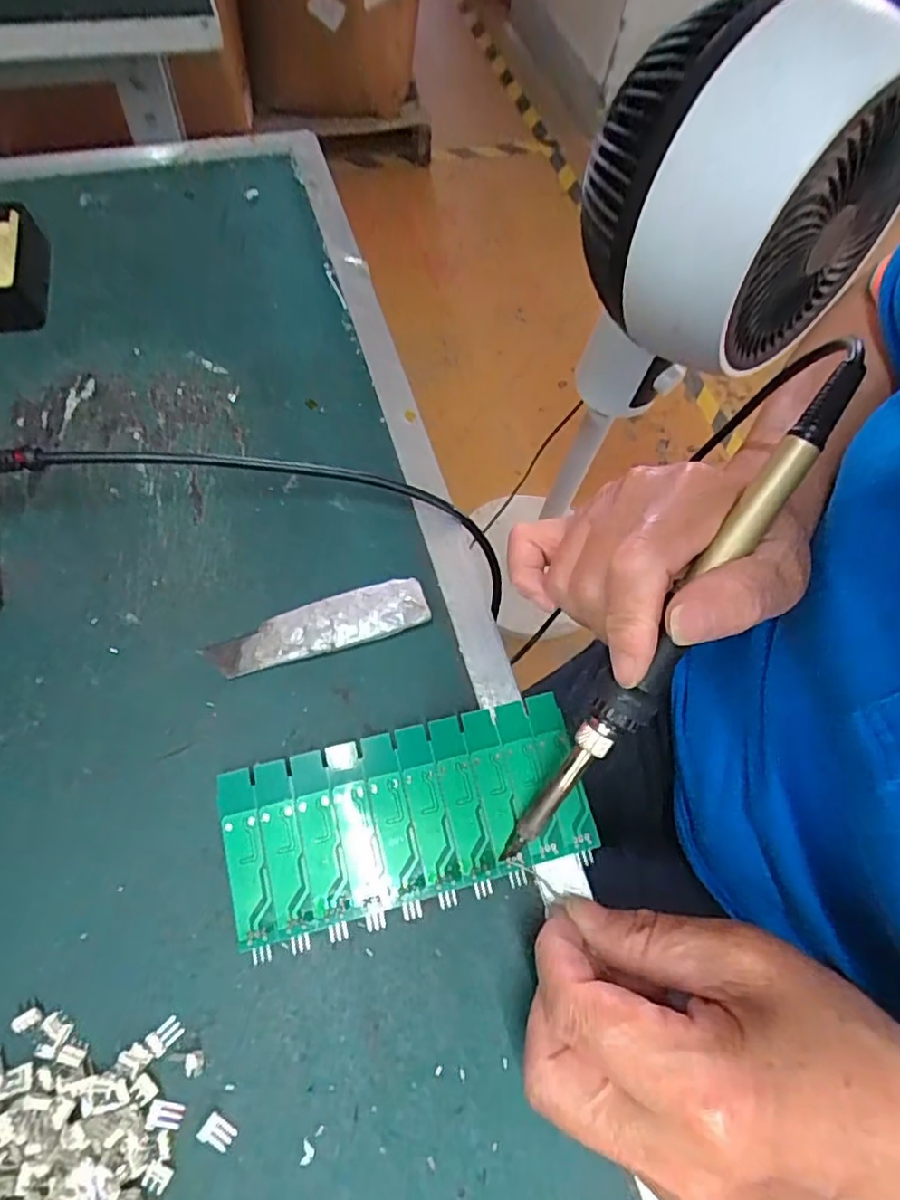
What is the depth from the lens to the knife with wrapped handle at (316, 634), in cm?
28.1
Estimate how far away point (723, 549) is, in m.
0.215
